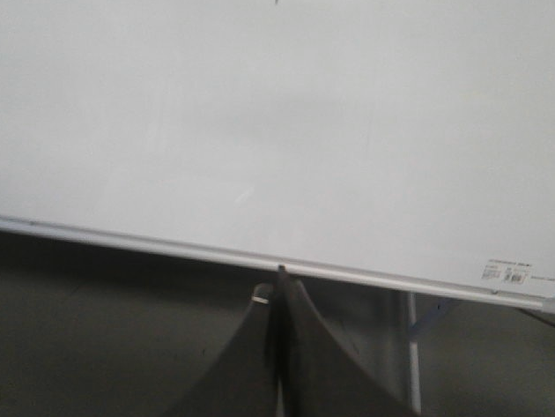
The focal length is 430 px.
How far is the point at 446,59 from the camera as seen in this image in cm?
37.6

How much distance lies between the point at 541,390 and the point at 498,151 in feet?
3.115

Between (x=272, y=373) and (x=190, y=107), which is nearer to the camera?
(x=272, y=373)

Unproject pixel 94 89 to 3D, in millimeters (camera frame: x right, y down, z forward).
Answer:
(-174, -113, 412)

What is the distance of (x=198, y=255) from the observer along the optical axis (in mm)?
487

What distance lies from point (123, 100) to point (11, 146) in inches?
5.46

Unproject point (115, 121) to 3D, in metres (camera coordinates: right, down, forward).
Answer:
(-0.159, -0.086, 0.426)

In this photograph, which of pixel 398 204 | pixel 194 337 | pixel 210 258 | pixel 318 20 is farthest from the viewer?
pixel 194 337

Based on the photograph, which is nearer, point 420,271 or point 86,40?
point 86,40

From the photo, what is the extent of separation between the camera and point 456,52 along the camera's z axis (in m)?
0.372

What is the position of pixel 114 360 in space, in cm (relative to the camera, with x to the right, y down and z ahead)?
(-40.0, 37.2, 108.2)

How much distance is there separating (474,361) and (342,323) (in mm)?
334

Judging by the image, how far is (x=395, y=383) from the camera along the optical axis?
1.104 meters

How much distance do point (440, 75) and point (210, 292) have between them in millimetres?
945

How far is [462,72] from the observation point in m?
0.380

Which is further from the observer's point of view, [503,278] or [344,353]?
[503,278]

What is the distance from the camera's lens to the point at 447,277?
484mm

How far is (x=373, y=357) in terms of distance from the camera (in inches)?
44.86

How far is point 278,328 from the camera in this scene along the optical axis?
9.1cm

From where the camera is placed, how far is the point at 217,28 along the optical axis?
37.7cm

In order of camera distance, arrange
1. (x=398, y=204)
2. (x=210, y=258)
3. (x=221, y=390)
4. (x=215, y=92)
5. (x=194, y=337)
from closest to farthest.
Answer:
(x=221, y=390) → (x=215, y=92) → (x=398, y=204) → (x=210, y=258) → (x=194, y=337)

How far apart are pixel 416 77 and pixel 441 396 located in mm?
919

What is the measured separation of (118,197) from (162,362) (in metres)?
0.742
